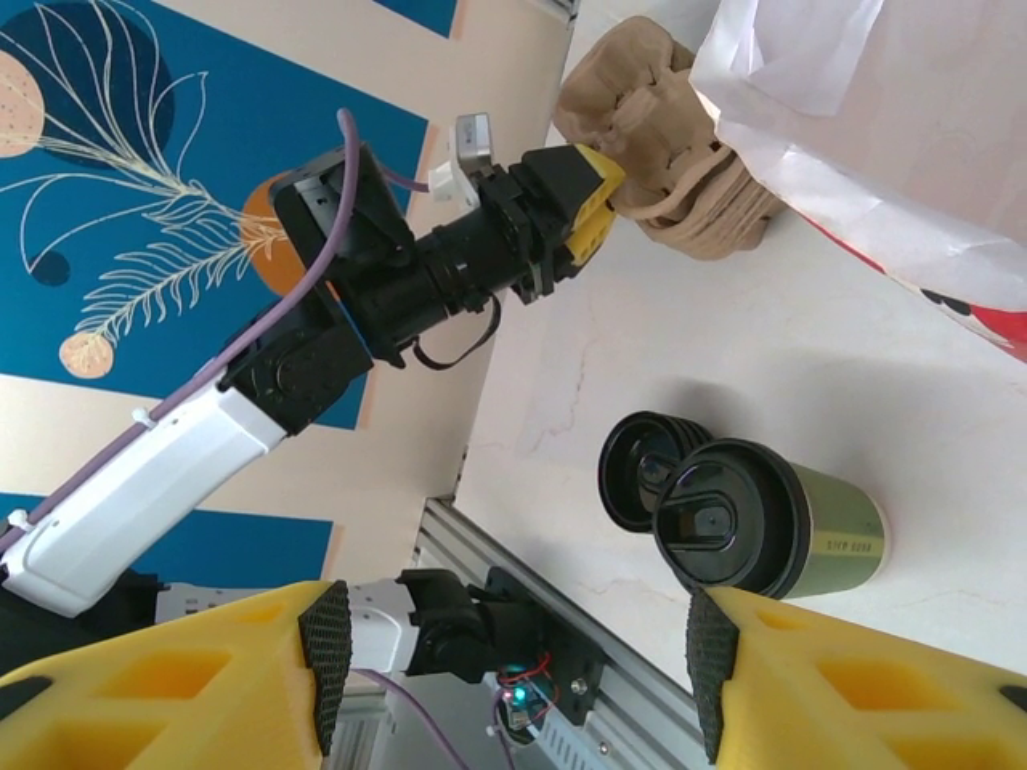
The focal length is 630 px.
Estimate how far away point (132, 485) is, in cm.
38.0
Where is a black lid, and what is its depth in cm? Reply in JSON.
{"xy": [732, 520], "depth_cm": 31.2}
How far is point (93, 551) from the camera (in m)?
0.39
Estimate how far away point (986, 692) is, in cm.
6.2
